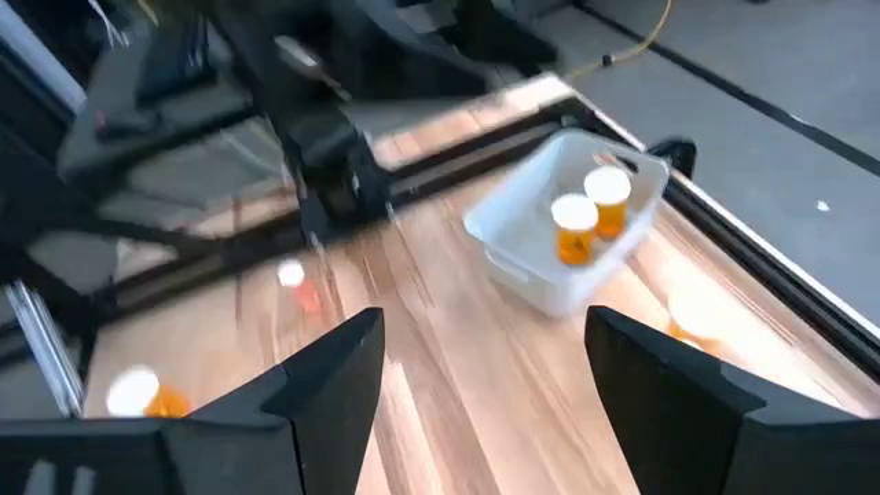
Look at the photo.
For the white bin @ (509, 222) to line up with the gripper, a person would need to move it in this view to the left.
The position of the white bin @ (509, 222), relative to the white cap @ (572, 208) in the camera's left/right, up/down and forward/back directions, is 57 mm to the left, 11 mm down and 60 mm forward.
